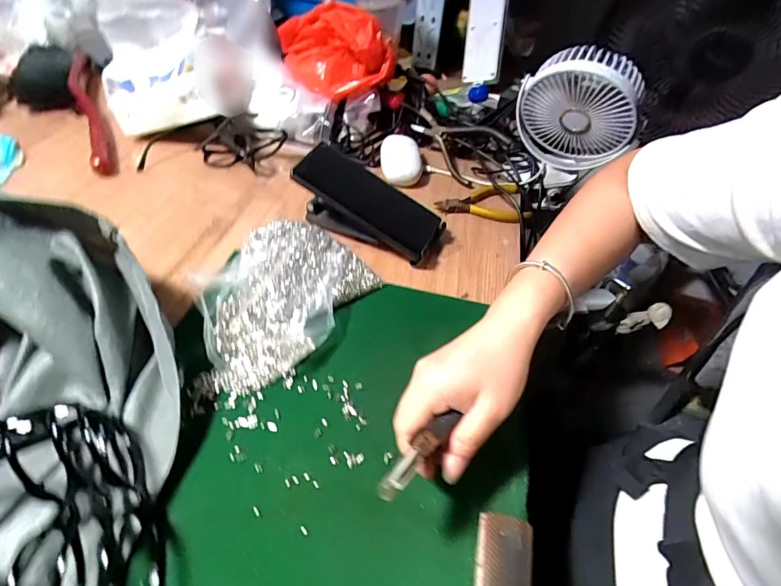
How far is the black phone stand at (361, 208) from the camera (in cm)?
46.5
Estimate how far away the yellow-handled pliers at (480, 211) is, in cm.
54.4
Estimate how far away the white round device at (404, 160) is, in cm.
57.7
